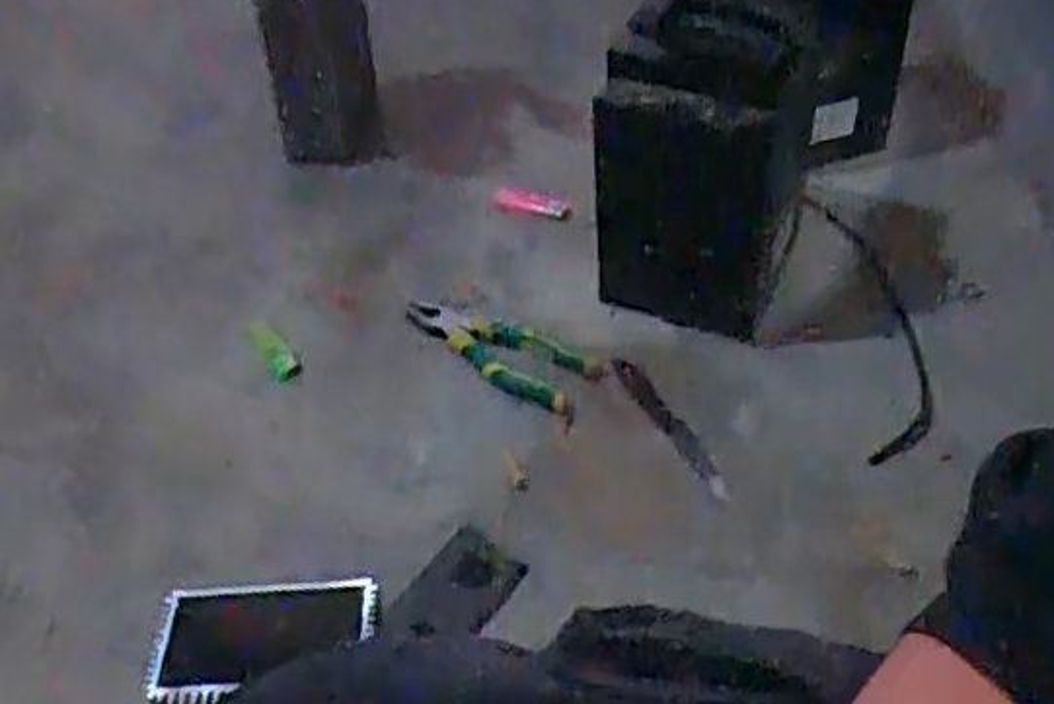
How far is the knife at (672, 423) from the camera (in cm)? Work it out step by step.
Edges: (614, 357), (728, 495)
Real size across the line of sight ≈ 15.6 cm
Apparent size = √((728 − 614)² + (495 − 357)²) = 179 px
Focal length ≈ 1140 px
Distance = focal length × real size ÷ apparent size = 1140 × 15.6 ÷ 179 = 99.4 cm
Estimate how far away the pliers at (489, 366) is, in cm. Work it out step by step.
Edges: (420, 301), (595, 381)
Real size across the line of sight ≈ 18.7 cm
Apparent size = √((595 − 420)² + (381 − 301)²) = 192 px
Distance = focal length × real size ÷ apparent size = 1140 × 18.7 ÷ 192 = 111.0 cm
